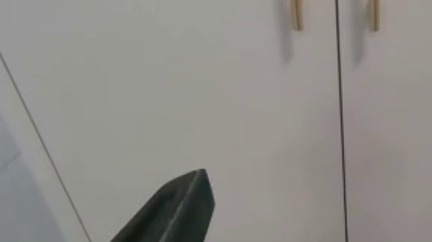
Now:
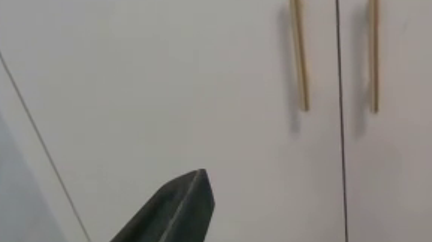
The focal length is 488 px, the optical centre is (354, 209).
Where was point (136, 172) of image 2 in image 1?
[115, 110]
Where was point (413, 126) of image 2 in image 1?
[416, 52]
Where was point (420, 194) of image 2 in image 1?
[424, 135]
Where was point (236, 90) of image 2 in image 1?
[222, 10]
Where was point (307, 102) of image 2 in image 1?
[299, 22]
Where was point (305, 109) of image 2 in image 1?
[298, 29]
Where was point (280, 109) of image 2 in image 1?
[270, 34]
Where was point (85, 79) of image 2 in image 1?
[56, 0]
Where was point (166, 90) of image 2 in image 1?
[145, 11]
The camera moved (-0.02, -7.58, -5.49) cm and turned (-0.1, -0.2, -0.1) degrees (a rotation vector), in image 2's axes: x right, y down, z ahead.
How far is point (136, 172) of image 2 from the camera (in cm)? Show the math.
Same point in image 1: (115, 110)
Lens distortion: small
Without the rotation = (115, 110) rotated by (0.1, 0.2, 0.1) degrees = (117, 109)
Shift in y = 109 − 172 = -63 px
Pixels from centre = 109 − 209 = -100 px
Depth = (focal length × move down − pixels from centre × move ahead) ÷ shift = (488 × (-7.58) − (-100) × (-5.49)) ÷ (-63) = (-3699.04 − 549) ÷ (-63) = -4248.04 ÷ (-63) = 67.4 cm
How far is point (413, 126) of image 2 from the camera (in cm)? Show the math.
Same point in image 1: (416, 52)
Lens distortion: small
Without the rotation = (416, 52) rotated by (0.1, 0.2, 0.1) degrees = (418, 51)
Shift in y = 51 − 126 = -75 px
Pixels from centre = 51 − 209 = -158 px
Depth = (focal length × move down − pixels from centre × move ahead) ÷ shift = (488 × (-7.58) − (-158) × (-5.49)) ÷ (-75) = (-3699.04 − 867.42) ÷ (-75) = -4566.46 ÷ (-75) = 60.9 cm
